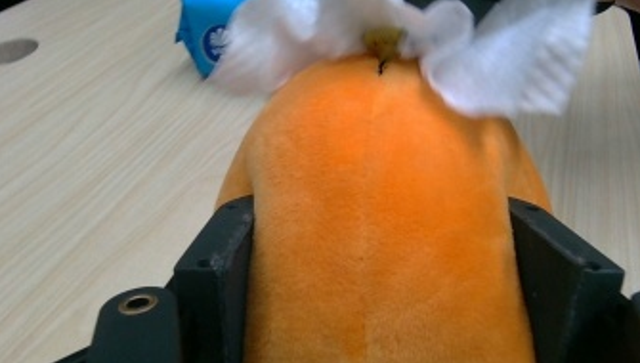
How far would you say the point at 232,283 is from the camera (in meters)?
0.070

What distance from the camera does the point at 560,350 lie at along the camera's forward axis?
6.7 centimetres

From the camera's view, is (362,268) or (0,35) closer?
(362,268)

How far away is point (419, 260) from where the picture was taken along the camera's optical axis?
0.071 metres

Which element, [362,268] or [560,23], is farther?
[560,23]

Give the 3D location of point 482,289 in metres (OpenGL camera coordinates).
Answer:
(0.029, -0.019, -0.073)

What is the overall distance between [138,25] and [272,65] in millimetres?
355

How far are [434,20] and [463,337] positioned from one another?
0.073 m

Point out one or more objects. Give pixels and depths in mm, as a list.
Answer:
- plush [384,234]: 73 mm

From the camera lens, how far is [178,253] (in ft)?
0.702

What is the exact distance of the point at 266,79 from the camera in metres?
0.117

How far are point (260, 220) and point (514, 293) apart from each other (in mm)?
51

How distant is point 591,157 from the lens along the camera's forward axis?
0.242 m

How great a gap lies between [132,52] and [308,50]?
12.72 inches

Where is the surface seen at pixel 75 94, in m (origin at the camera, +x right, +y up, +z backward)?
(-0.188, 0.067, -0.330)

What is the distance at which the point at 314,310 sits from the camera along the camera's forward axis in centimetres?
7.1

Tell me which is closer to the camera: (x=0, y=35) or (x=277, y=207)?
(x=277, y=207)

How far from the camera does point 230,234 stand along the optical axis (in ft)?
0.249
